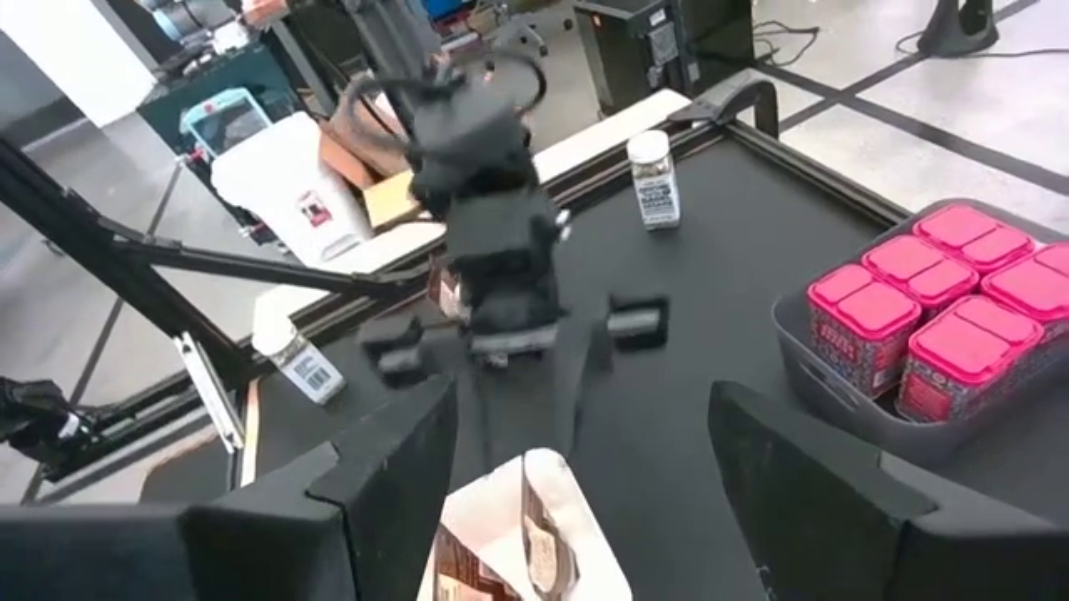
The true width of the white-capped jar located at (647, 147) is 45 mm.
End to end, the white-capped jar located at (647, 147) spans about 113 mm.
